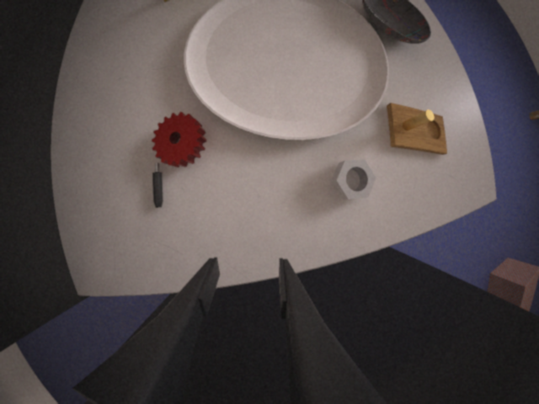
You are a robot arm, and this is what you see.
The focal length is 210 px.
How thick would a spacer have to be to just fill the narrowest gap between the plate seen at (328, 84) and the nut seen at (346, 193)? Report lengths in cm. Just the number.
2.8
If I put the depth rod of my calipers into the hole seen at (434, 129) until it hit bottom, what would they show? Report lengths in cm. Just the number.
0.6
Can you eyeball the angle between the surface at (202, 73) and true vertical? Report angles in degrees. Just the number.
71
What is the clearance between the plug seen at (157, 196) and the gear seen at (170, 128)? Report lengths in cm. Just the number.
0.6
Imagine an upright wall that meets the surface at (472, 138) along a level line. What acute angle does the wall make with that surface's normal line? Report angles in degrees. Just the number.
0
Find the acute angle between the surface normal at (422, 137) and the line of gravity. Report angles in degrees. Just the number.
0
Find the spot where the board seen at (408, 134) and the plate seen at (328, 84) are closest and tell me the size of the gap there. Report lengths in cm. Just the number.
1.4
